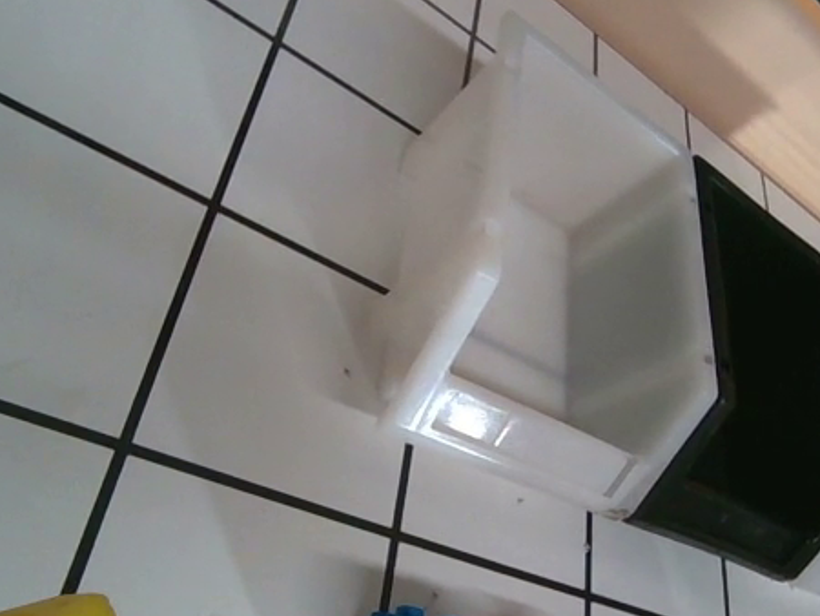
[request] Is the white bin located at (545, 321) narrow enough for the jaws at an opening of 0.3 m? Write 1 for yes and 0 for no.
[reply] 1
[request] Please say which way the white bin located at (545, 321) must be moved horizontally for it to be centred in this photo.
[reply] Left.
